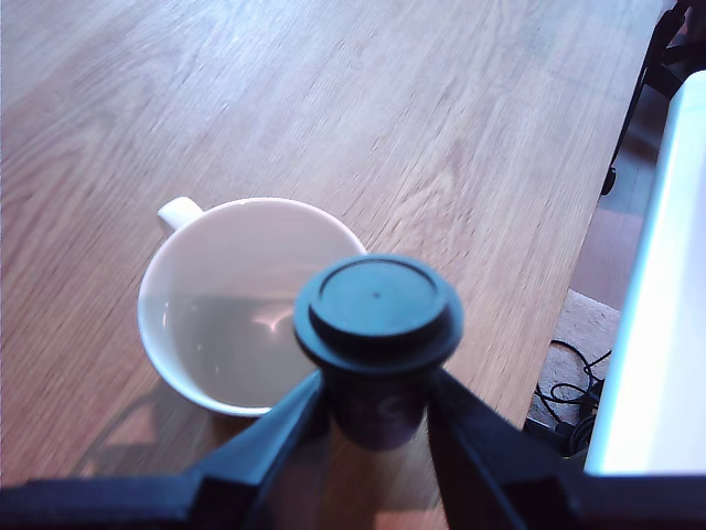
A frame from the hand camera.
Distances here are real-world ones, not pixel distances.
straight-line distance pixel [57, 148] to pixel [491, 152]: 25.5 centimetres
nearer to lens (pixel [42, 350] / pixel [432, 326]): pixel [432, 326]
viewer distance to pixel [645, 16]: 37.9 centimetres
closer: pixel [456, 321] or pixel [57, 148]: pixel [456, 321]
measured depth of pixel [491, 152]: 30.9 centimetres
pixel [93, 103] distance from lens: 30.7 centimetres
pixel [42, 350] distance from pixel [93, 103]: 15.6 centimetres
